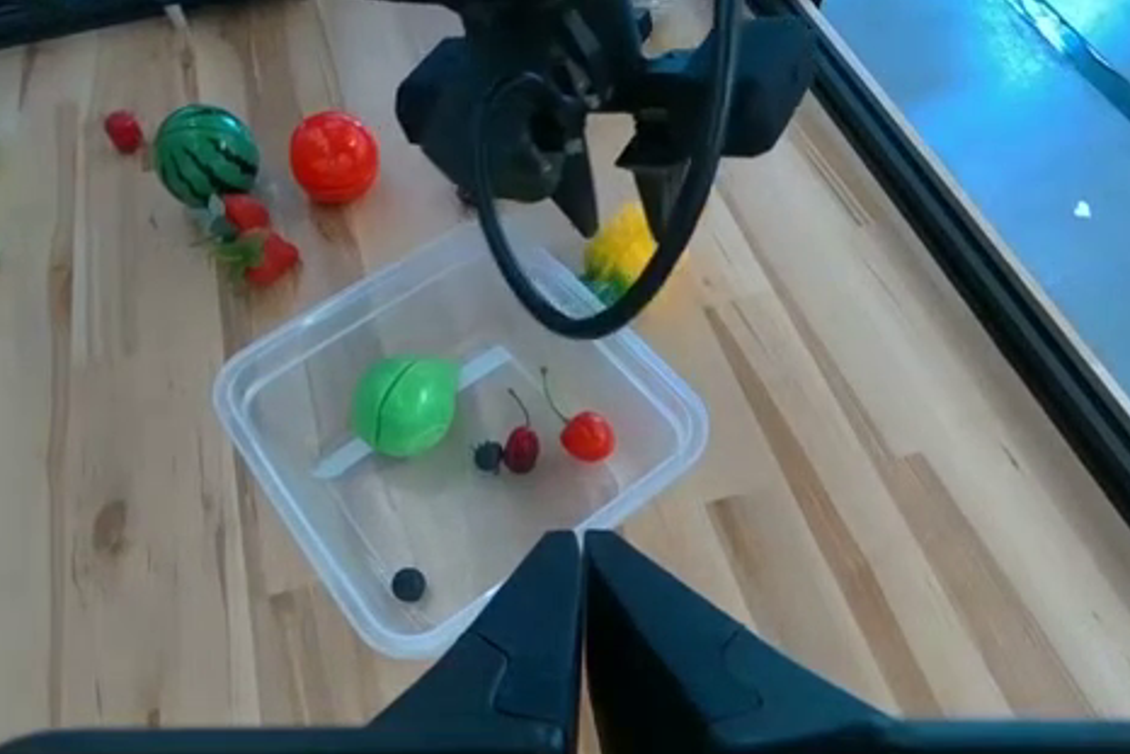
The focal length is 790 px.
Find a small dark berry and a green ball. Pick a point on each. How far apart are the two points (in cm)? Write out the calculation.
Small dark berry: pixel (408, 585), depth ≈ 36.4 cm
Green ball: pixel (406, 406), depth ≈ 37.5 cm
Offset in the image plane ≈ 8.4 cm
Depth offset = 37.5 − 36.4 = 1.1 cm
Distance = √(offset in the image plane² + depth offset²) = √(8.4² + 1.1²) = 8.5 cm
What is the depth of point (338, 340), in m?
0.446
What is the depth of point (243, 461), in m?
0.410
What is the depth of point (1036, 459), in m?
0.388
